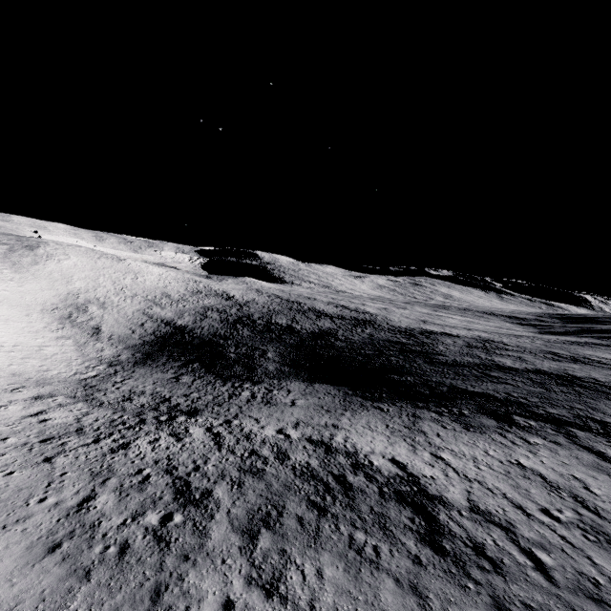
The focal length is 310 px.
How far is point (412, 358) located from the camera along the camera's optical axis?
4553 cm

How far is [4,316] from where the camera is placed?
4975cm

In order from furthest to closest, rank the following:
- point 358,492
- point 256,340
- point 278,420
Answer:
point 256,340 > point 278,420 > point 358,492

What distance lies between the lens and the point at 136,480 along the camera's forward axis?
13.9 m

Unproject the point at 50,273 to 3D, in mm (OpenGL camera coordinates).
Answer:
(-57732, 7230, -69062)

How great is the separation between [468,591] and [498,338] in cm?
6777

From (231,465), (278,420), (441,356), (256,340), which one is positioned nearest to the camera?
(231,465)

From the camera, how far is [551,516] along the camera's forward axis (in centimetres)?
1227

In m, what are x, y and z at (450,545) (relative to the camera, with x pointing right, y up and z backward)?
(4.95, -8.22, -10.45)

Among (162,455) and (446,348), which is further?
(446,348)

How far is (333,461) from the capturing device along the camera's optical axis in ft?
55.1

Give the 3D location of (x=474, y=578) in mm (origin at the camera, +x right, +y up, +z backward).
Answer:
(5057, -8134, -9117)

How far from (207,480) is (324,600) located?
7.90 m

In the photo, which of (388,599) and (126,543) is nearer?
(388,599)

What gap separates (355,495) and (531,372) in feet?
116

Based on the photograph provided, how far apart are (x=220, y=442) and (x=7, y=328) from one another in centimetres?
4817

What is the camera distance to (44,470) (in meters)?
14.3

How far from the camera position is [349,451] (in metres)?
18.3

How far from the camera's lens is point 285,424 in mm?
23328

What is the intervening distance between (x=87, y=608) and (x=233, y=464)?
28.9 ft

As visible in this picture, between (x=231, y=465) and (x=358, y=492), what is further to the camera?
(x=231, y=465)

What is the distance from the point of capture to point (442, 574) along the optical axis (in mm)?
9203

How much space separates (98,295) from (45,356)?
104 feet
